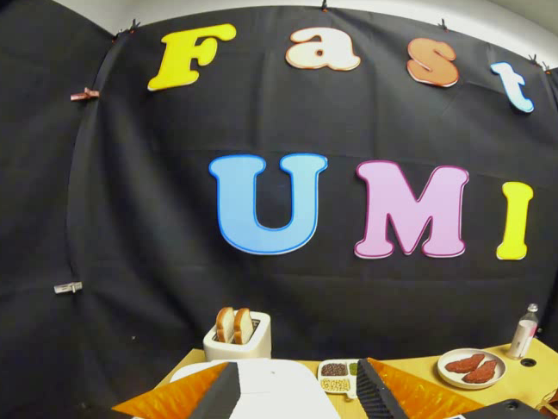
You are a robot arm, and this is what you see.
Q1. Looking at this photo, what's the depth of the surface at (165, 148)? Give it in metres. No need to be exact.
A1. 0.77 metres

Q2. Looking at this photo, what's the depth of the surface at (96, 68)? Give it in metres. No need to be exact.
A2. 0.78 metres

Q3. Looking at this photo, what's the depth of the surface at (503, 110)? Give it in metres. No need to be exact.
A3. 0.69 metres

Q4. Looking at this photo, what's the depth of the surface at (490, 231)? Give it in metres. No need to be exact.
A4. 0.69 metres

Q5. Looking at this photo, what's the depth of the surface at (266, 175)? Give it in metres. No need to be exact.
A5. 0.75 metres

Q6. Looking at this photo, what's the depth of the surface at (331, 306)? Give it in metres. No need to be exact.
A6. 0.72 metres

